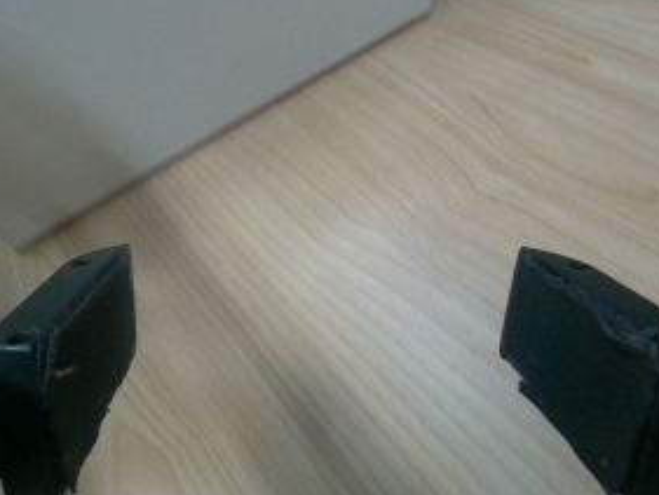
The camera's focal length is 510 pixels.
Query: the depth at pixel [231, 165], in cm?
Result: approximately 26.2 cm
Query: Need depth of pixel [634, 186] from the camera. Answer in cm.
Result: approximately 22.7 cm
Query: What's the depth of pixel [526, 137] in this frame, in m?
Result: approximately 0.252 m
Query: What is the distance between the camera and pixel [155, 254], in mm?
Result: approximately 231 mm
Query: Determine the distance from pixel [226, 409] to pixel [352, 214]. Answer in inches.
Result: approximately 4.0 in
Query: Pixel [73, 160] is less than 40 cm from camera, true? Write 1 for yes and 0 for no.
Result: 1
